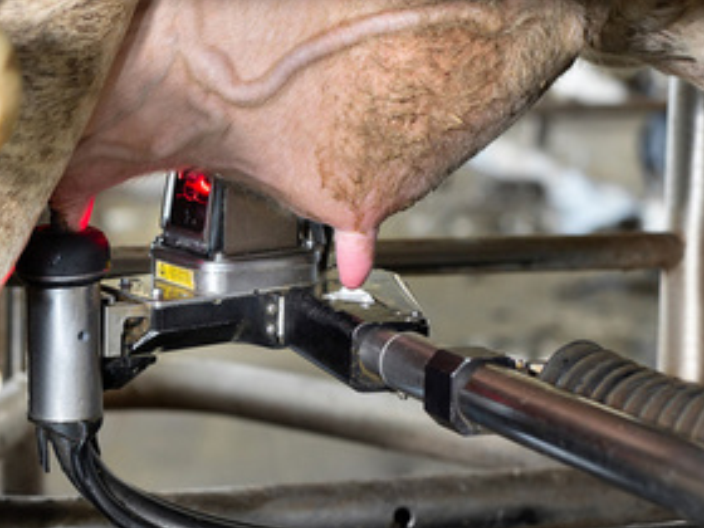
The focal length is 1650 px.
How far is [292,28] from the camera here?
113cm

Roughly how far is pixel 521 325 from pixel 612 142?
297cm

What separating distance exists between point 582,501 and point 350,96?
2.59 feet

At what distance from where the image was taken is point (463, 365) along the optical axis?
1209 millimetres

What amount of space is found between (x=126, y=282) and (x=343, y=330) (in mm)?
195

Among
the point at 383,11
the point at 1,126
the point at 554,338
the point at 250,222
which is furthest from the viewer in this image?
the point at 554,338

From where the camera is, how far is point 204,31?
1132mm

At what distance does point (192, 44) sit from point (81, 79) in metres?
0.09

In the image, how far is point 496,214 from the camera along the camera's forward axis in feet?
20.9

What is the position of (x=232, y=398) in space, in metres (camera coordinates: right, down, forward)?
(-0.16, 0.18, 2.20)

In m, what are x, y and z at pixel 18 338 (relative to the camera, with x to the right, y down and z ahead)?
(-0.51, 0.11, 2.51)

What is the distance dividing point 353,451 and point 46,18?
99.9 inches

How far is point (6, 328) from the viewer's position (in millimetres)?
2388

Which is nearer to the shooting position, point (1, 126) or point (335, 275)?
point (1, 126)

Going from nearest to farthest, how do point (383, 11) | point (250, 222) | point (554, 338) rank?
1. point (383, 11)
2. point (250, 222)
3. point (554, 338)

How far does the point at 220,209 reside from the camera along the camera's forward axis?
4.60ft

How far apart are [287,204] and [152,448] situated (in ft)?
7.80

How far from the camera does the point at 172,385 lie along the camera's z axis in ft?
7.14

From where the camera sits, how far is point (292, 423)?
2211 millimetres

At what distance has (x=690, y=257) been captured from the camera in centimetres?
225

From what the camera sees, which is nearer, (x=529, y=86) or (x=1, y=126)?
(x=1, y=126)

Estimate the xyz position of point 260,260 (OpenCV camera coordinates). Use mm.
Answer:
(-80, -3, 1443)

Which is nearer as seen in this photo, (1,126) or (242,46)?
(1,126)
